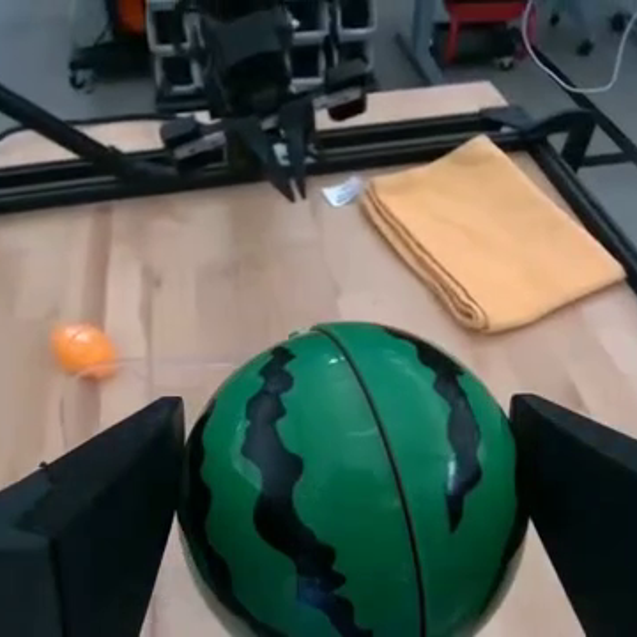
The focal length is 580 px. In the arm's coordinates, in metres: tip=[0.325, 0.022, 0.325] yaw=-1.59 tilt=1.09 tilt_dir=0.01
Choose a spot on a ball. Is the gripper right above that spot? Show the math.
Ball: at (353, 521)
Going straight down, the gripper lands at: (340, 417)
Offset right in the image ≈ 0.001 m
Offset up in the image ≈ -0.028 m
Image right, in the arm's axes = (cos(yaw), sin(yaw)) = (cos(-1.59), sin(-1.59)) = (-0.019, -1.000)
Image up, in the arm's axes = (-sin(yaw), cos(yaw)) = (1.000, -0.019)
Move = offset right × image right + offset up × image up = 0.001 × (-0.019, -1.000) + (-0.028) × (1.000, -0.019) = (-0.028, 0.000) m
Goal = tip + move = (0.325, 0.022) + (-0.028, 0.000) = (0.297, 0.022) m
Distance to move = √((-0.028)² + 0.000²) = 0.028 m
Lined up (within 0.02 m)? 0.028 ≥ 0.02, so no
